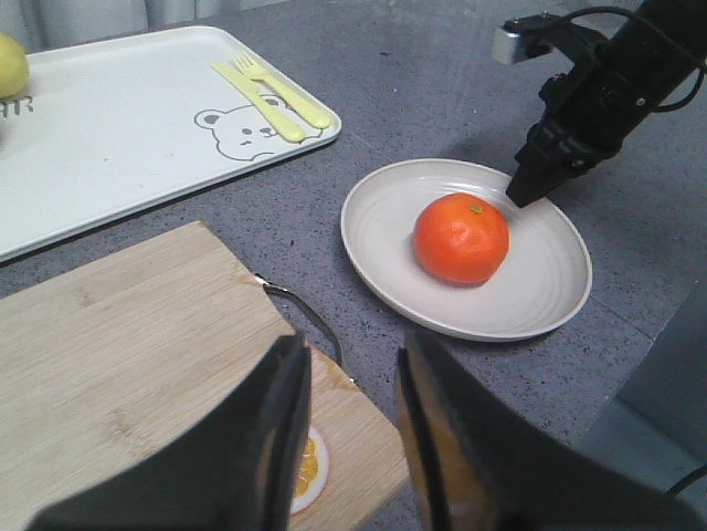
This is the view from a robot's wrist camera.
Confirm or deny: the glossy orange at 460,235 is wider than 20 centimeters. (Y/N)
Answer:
N
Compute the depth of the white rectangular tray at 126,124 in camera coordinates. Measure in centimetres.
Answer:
About 51.2 centimeters
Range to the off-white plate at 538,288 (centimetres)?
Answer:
About 43.1 centimeters
